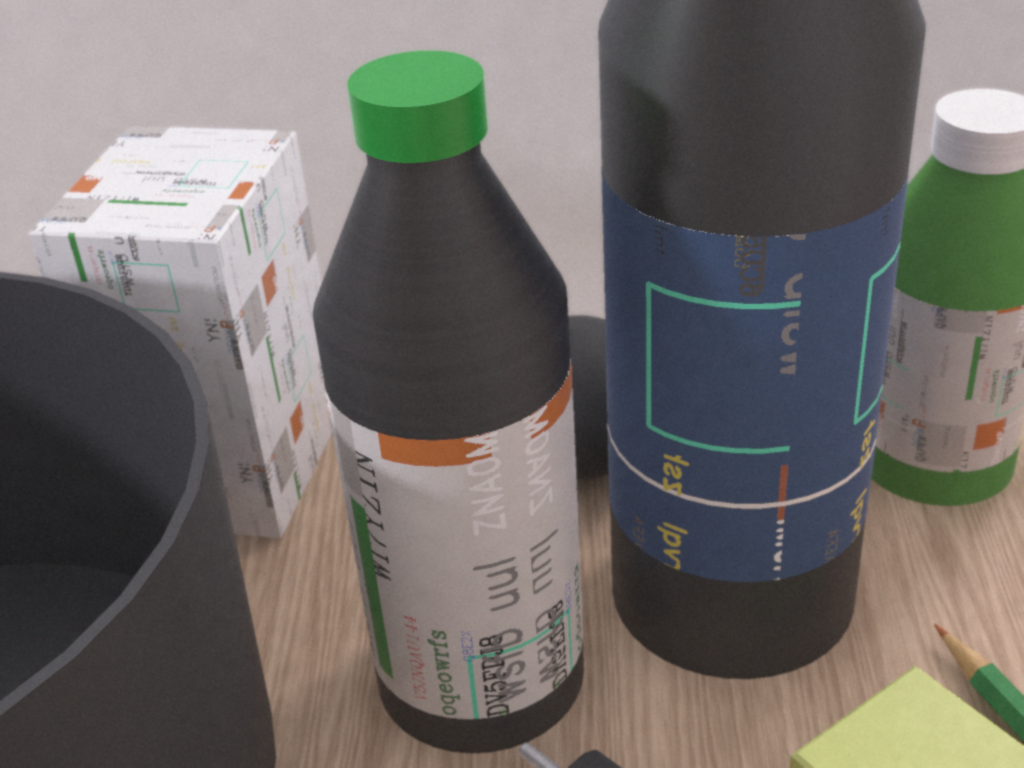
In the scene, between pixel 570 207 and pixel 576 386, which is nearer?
pixel 576 386

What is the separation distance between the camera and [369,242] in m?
0.305

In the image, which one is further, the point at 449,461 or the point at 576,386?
the point at 576,386

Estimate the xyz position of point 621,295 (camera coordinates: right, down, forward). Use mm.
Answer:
(28, -23, 347)

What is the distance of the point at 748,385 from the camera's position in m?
0.337

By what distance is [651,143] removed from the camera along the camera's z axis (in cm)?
31.0

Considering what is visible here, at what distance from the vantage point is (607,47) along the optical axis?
31.3 centimetres

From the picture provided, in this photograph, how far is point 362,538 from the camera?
0.352 metres

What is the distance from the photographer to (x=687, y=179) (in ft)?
1.013

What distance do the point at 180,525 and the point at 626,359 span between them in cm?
12.4

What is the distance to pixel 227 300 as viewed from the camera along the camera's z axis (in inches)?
15.92

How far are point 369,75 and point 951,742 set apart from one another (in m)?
0.221

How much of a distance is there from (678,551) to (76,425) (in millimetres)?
185

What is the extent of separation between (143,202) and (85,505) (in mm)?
99

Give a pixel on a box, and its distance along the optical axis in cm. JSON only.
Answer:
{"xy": [213, 289], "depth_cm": 40.3}

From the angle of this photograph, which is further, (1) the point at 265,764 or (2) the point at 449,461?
(1) the point at 265,764

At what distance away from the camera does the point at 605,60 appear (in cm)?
31.7

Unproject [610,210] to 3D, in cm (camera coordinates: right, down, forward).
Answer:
(2.5, -4.3, 33.8)
